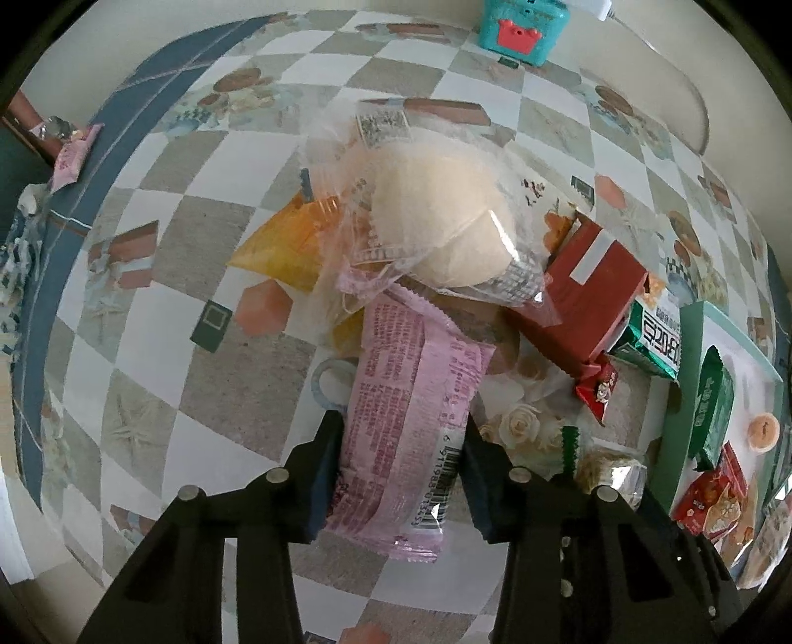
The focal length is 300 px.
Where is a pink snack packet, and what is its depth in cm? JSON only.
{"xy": [419, 376], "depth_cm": 9.8}
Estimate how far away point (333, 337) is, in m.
0.139
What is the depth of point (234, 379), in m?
0.135
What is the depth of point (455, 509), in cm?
12.9
